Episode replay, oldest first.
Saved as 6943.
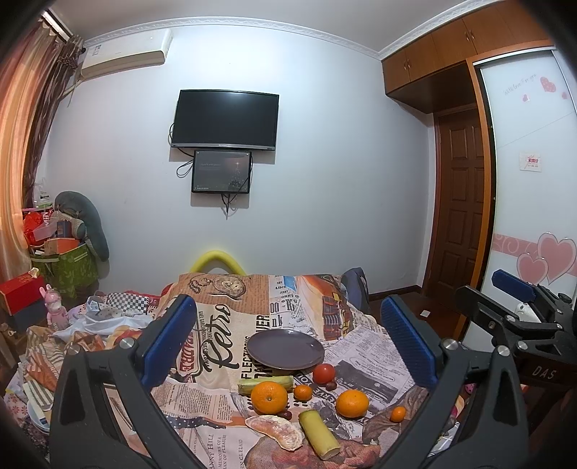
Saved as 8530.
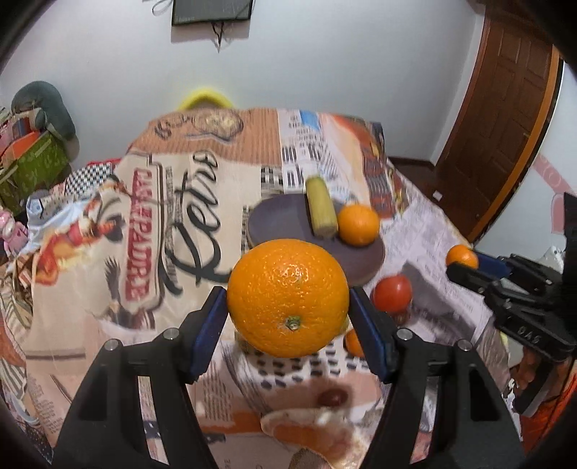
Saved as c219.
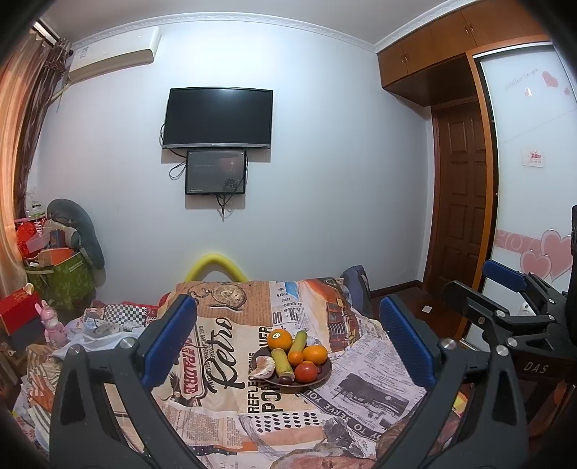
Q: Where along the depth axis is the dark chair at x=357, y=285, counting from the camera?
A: 163 centimeters
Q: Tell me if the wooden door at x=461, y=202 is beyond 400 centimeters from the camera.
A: no
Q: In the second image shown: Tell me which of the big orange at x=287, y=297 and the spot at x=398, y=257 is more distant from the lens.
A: the spot at x=398, y=257
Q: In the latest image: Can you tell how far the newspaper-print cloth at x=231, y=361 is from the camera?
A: 48 centimeters
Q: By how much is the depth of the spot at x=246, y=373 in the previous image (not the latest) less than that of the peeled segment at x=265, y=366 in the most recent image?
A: 24 centimeters
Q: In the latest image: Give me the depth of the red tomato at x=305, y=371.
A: 40 centimeters
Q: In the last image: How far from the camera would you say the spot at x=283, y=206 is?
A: 158 centimeters
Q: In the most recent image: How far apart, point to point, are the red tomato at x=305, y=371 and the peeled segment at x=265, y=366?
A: 9 centimeters
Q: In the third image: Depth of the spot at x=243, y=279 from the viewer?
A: 155 centimeters
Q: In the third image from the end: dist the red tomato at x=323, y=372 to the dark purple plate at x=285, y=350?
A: 14 centimeters
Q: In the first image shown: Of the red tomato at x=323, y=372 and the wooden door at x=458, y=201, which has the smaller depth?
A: the red tomato
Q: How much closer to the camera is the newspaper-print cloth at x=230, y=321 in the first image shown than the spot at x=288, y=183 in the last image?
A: 94 centimeters
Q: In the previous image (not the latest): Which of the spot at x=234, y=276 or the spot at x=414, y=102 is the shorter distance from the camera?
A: the spot at x=234, y=276
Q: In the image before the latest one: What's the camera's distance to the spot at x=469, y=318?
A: 24 centimeters
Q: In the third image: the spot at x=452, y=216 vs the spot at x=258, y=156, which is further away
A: the spot at x=452, y=216
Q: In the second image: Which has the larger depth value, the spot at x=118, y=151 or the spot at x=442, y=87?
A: the spot at x=442, y=87
